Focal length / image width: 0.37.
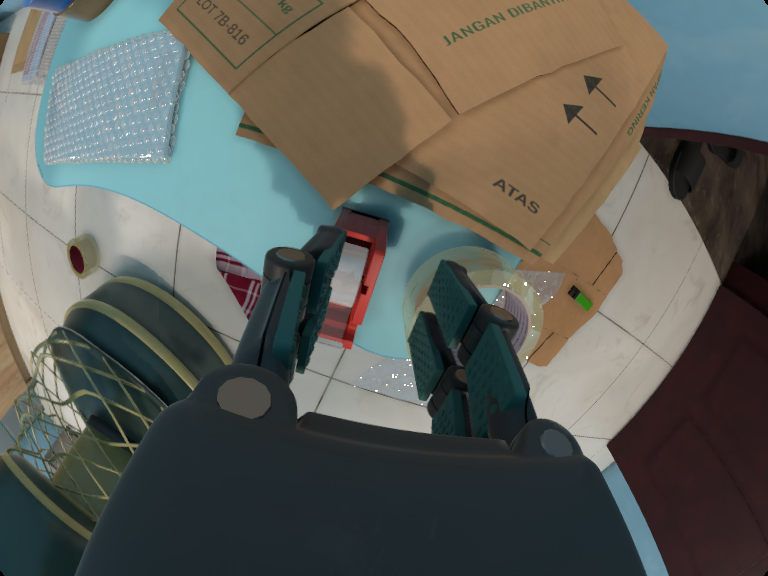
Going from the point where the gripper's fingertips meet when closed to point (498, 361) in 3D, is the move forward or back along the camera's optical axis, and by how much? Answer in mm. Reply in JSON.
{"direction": "back", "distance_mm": 58}

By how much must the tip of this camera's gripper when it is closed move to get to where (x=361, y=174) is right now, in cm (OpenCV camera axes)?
(-1.1, -7.3, 2.5)

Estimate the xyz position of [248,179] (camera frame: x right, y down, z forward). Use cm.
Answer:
(-9.9, -8.0, 18.4)

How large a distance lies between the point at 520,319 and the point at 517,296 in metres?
0.034

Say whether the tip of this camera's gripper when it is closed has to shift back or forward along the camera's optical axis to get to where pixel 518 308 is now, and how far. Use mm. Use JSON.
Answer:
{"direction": "forward", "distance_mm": 72}

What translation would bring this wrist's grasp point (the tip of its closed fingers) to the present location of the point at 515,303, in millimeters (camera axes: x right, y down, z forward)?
(103, 3, 76)

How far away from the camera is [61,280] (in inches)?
19.26

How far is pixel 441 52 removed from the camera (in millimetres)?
122

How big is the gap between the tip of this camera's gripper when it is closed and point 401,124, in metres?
0.101

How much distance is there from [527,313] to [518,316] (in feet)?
0.076

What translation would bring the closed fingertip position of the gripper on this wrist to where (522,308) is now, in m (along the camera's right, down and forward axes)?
(0.101, 0.006, 0.061)

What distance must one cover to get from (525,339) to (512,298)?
0.035 metres

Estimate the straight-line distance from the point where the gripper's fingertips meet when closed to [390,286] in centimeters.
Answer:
9.5

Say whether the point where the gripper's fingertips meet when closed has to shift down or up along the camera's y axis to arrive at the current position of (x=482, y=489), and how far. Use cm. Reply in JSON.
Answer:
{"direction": "down", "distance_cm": 1.9}

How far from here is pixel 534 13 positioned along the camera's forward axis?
0.337 ft

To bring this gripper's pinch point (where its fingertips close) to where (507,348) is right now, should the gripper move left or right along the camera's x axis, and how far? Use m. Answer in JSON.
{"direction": "right", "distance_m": 0.037}

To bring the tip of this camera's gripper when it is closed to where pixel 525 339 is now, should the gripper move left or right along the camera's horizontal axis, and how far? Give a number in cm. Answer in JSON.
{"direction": "right", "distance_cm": 10.5}

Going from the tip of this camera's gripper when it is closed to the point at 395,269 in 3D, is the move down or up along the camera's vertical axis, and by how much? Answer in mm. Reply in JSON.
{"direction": "up", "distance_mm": 22}

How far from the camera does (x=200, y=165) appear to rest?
17.7 centimetres

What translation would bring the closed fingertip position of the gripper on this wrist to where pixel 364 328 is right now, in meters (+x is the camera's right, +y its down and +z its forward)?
(-0.015, 0.026, 0.111)
